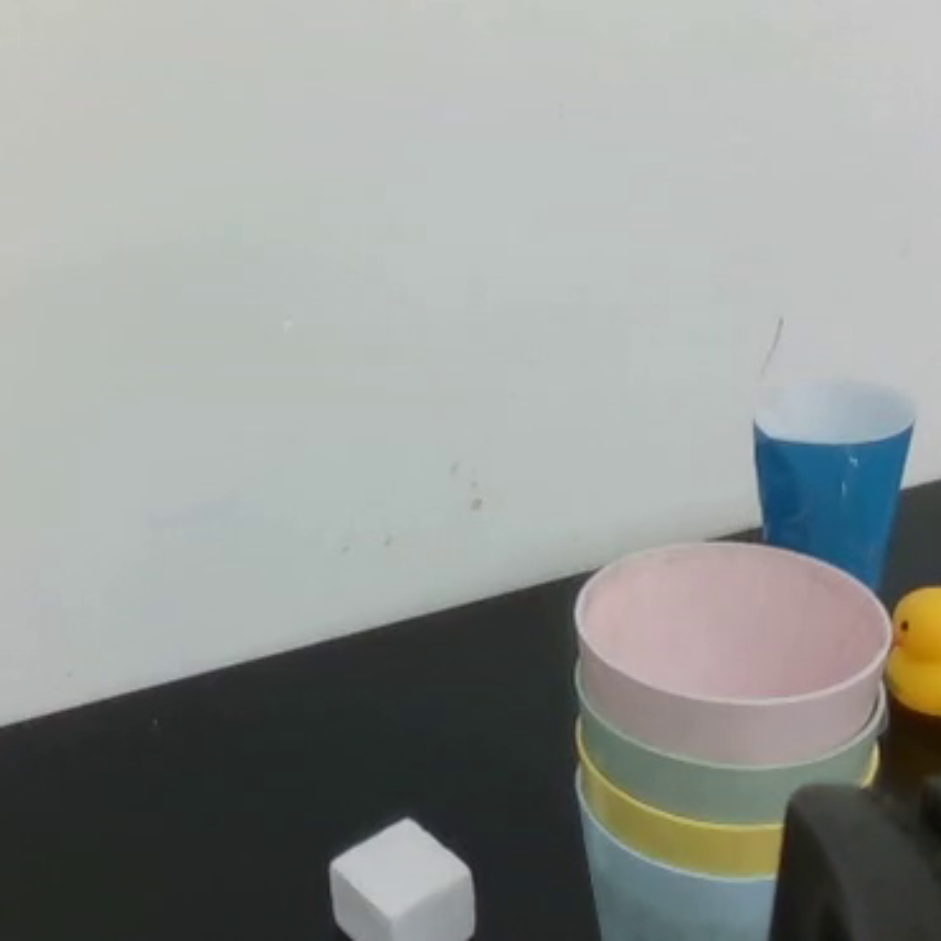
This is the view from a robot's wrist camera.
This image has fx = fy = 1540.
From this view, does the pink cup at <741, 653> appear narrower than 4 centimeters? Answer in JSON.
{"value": false}
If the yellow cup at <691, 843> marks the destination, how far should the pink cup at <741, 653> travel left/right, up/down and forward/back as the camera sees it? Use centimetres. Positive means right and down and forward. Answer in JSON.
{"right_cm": -2.4, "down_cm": 4.6, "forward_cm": -3.9}
